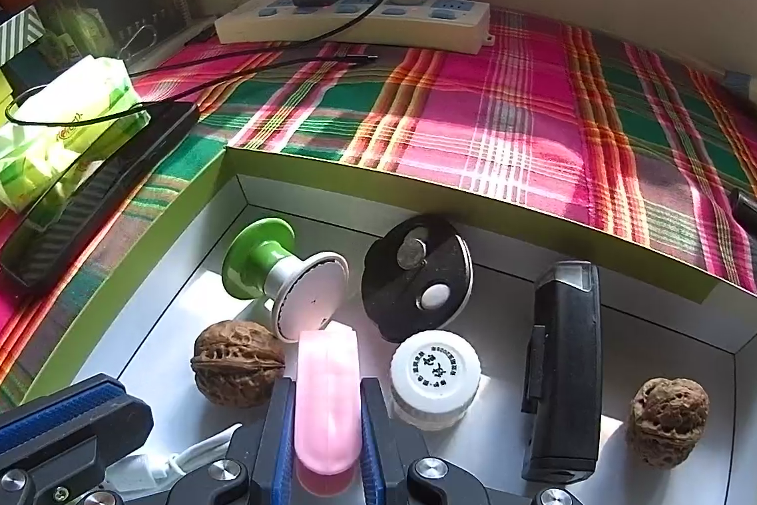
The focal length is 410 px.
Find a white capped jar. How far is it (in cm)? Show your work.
Position in the image: (434, 378)
Endpoints: (435, 330), (435, 430)
Span in pixels = 430 − 330 = 100 px
Real span ≈ 2.9 cm
Depth = focal length × real span / span in pixels = 410 × 2.9 / 100 = 11.9 cm
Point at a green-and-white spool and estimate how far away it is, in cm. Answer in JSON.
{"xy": [283, 274], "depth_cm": 12.8}
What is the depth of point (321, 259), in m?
0.124
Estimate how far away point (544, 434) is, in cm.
8.9
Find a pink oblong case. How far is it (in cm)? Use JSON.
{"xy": [328, 407], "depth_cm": 10.2}
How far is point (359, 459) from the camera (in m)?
0.096
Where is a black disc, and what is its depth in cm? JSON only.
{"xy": [416, 276], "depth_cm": 12.9}
